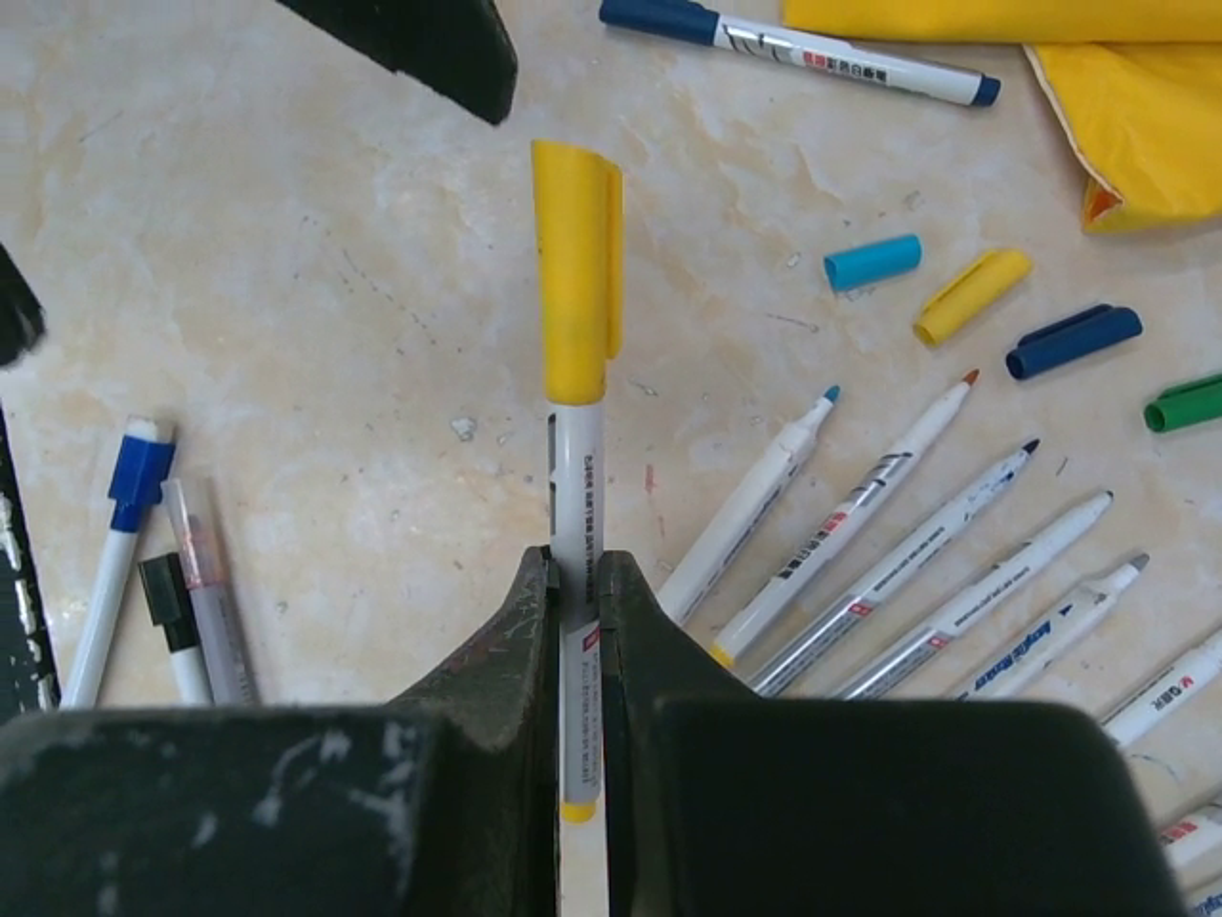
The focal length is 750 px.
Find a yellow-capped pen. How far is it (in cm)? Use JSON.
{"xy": [579, 186], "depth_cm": 11.4}
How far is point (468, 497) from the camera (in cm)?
26.2
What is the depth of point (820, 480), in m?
0.257
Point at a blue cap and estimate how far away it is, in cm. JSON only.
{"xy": [1089, 333], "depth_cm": 24.6}
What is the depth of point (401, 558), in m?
0.262
